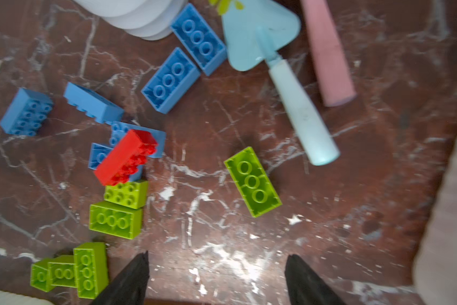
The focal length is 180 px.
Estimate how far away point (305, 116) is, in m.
0.173
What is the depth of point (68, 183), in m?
0.276
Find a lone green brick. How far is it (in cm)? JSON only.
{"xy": [253, 181], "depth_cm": 19.4}
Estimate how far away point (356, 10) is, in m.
0.183
